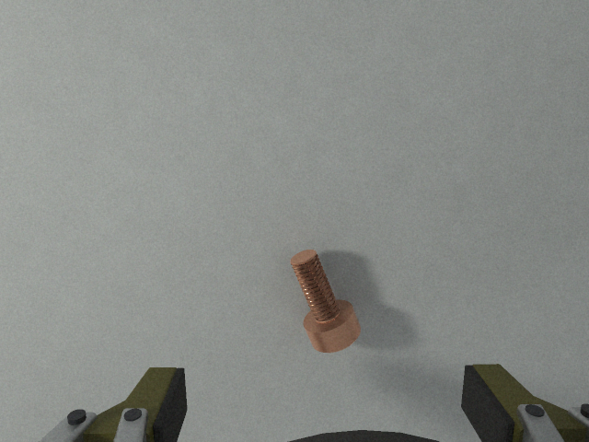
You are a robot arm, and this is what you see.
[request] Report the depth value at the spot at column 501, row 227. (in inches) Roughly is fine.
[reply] 8 in
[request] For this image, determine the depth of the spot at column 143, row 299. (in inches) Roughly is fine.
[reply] 8 in
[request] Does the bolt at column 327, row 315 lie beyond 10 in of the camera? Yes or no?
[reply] no
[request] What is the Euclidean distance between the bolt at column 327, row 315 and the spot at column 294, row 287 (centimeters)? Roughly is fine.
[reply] 2 cm
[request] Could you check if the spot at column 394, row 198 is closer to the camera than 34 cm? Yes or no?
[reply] yes
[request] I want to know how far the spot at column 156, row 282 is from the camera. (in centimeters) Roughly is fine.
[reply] 19 cm
